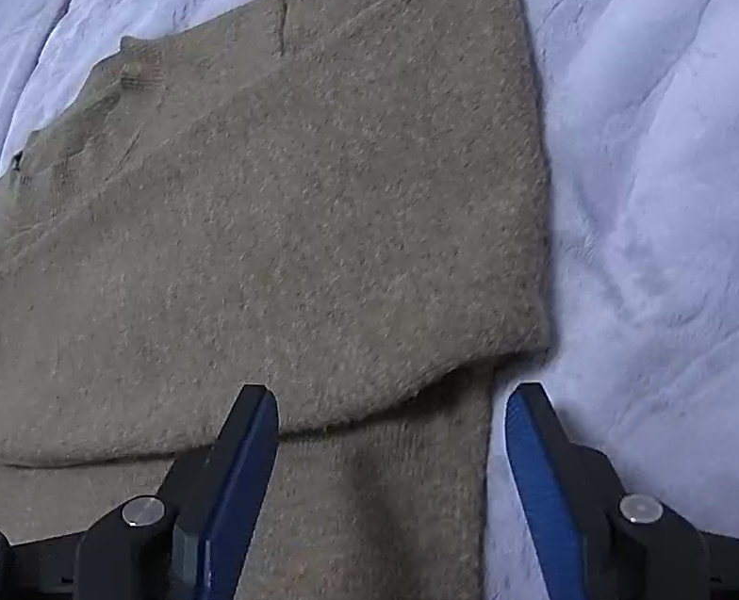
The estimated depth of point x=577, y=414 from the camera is 12 centimetres.
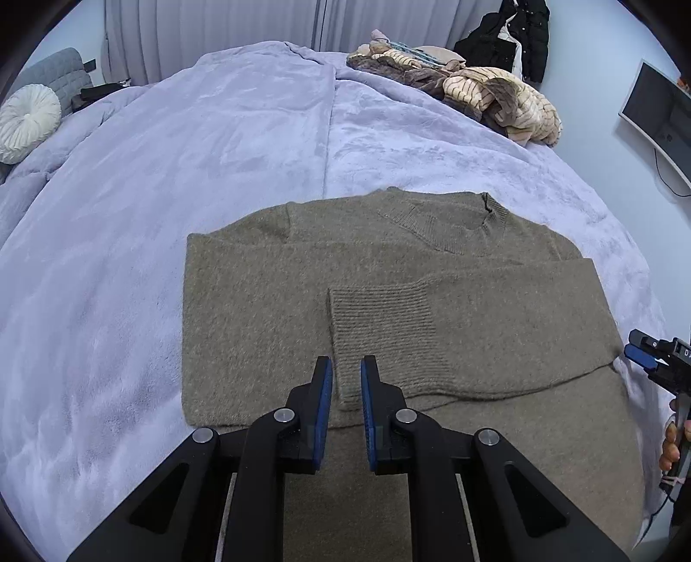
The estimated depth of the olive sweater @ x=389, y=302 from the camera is 19 centimetres.
